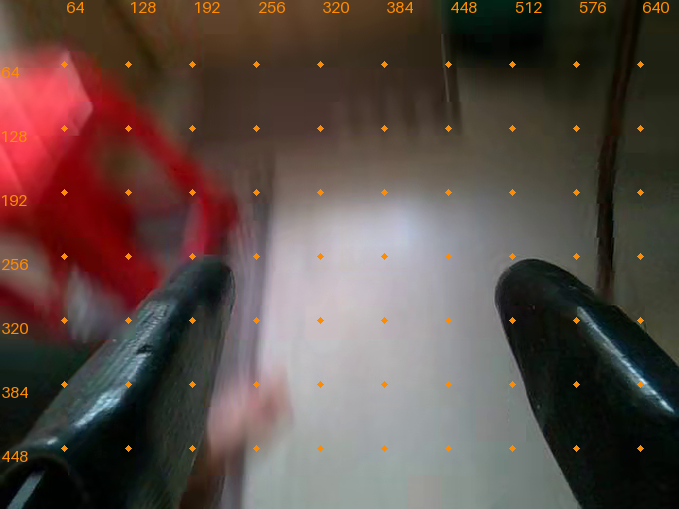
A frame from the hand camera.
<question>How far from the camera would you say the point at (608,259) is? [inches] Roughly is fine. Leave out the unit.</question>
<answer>28</answer>
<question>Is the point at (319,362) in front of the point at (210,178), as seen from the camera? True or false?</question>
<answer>True</answer>
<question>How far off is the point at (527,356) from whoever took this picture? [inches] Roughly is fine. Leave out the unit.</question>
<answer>3</answer>
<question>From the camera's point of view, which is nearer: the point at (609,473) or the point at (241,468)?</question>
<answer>point at (609,473)</answer>
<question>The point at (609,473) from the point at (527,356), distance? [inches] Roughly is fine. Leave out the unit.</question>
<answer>1</answer>
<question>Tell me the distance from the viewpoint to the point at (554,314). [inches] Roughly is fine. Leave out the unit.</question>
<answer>3</answer>
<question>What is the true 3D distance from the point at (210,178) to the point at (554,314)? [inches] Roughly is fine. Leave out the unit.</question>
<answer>39</answer>
